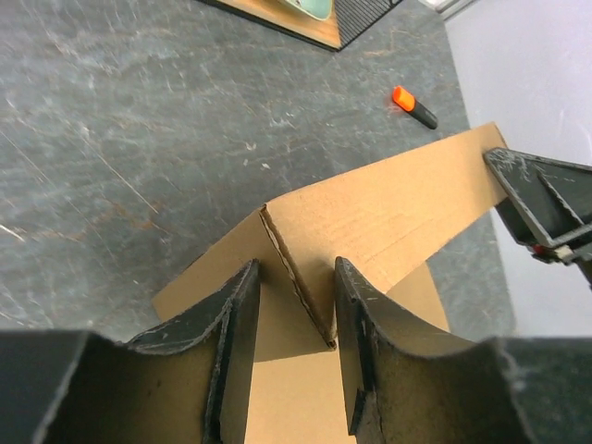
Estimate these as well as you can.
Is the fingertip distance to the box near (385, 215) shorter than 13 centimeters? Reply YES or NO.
YES
